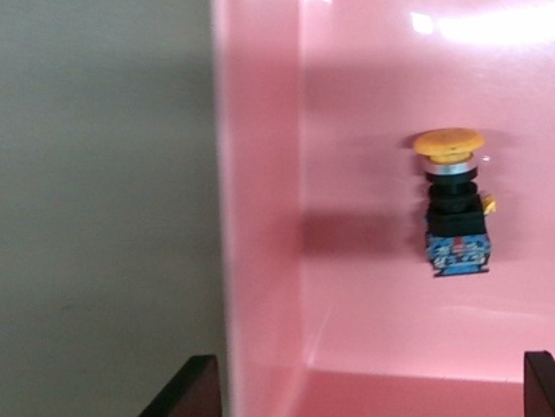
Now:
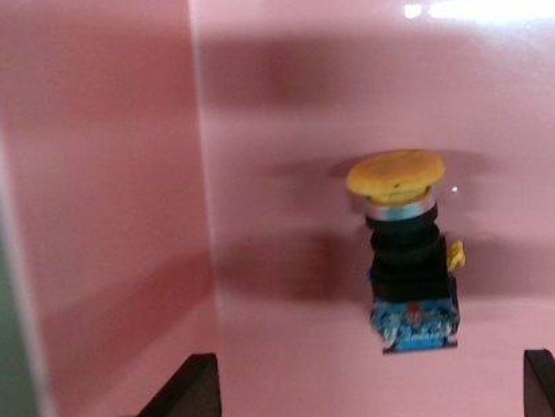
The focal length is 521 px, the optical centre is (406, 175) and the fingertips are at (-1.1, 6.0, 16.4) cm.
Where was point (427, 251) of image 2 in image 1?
[470, 199]
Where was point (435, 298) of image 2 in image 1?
[474, 234]
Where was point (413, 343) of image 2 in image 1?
[456, 269]
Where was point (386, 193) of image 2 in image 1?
[445, 154]
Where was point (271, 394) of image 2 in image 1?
[339, 318]
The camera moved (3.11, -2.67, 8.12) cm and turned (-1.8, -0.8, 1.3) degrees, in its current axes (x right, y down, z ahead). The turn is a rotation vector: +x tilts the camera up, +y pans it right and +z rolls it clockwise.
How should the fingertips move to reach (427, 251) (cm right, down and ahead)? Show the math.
Match in image 1: (470, 199)
Lens distortion: small
Without the rotation = (470, 199) rotated by (1.8, 0.8, -1.3) degrees = (478, 181)
Parallax in y = 181 − 251 = -70 px
Pixels from centre = 181 − 175 = 6 px
Depth = (focal length × move down − pixels from centre × move ahead) ÷ parallax = (521 × (-2.67) − 6 × 8.12) ÷ (-70) = (-1391.07 − 48.72) ÷ (-70) = -1439.79 ÷ (-70) = 20.6 cm
Right of the camera = (x − centre x) × depth ÷ focal length = (427 − 406) × 20.6 ÷ 521 = 0.8 cm
Down from the camera = (y − centre y) × depth ÷ focal length = (251 − 175) × 20.6 ÷ 521 = 3.0 cm
From the fingertips = (right, down, depth) − fingertips = (0.8, 3.0, 20.6) − (-1.1, 6.0, 16.4) = (1.9, -3.0, 4.2) cm
Would closing now pinch that exact spot? no
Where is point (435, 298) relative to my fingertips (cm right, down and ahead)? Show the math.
Match in image 1: (474, 234)
Lens distortion: small
Without the rotation = (474, 234) rotated by (1.8, 0.8, -1.3) degrees = (482, 216)
Parallax in y = 216 − 298 = -82 px
Pixels from centre = 216 − 175 = 41 px
Depth = (focal length × move down − pixels from centre × move ahead) ÷ parallax = (521 × (-2.67) − 41 × 8.12) ÷ (-82) = (-1391.07 − 332.92) ÷ (-82) = -1723.99 ÷ (-82) = 21.0 cm
Right of the camera = (x − centre x) × depth ÷ focal length = (435 − 406) × 21.0 ÷ 521 = 1.2 cm
Down from the camera = (y − centre y) × depth ÷ focal length = (298 − 175) × 21.0 ÷ 521 = 5.0 cm
From the fingertips = (right, down, depth) − fingertips = (1.2, 5.0, 21.0) − (-1.1, 6.0, 16.4) = (2.3, -1.0, 4.6) cm
Would closing now pinch that exact spot? no
